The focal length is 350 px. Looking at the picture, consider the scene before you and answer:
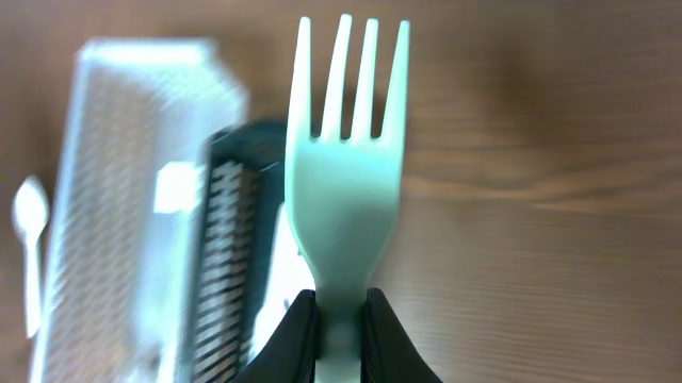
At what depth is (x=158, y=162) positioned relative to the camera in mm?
367

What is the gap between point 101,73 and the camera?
29.4 centimetres

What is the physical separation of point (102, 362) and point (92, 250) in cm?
13.1

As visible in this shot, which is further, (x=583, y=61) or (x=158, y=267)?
(x=158, y=267)

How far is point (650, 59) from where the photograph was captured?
29.3 centimetres

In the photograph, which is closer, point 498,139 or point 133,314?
point 498,139

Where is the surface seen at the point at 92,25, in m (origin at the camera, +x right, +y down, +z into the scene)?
(-0.296, -0.199, 0.412)

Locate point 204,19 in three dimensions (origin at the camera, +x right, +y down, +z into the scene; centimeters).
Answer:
(-14.9, -19.0, 38.2)

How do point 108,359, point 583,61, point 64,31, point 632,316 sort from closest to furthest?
1. point 632,316
2. point 583,61
3. point 108,359
4. point 64,31

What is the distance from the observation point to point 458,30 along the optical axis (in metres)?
0.327

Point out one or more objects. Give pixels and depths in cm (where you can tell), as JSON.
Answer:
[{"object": "white fork", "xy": [350, 169]}, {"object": "black container", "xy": [230, 255], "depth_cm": 30.3}]

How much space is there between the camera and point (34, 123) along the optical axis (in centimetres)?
41.6

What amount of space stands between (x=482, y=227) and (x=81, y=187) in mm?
351

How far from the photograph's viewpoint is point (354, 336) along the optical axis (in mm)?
84

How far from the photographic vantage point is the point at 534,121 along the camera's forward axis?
0.307 m

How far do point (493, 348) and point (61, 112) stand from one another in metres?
0.532

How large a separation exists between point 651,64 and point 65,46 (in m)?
0.616

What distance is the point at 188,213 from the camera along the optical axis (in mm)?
360
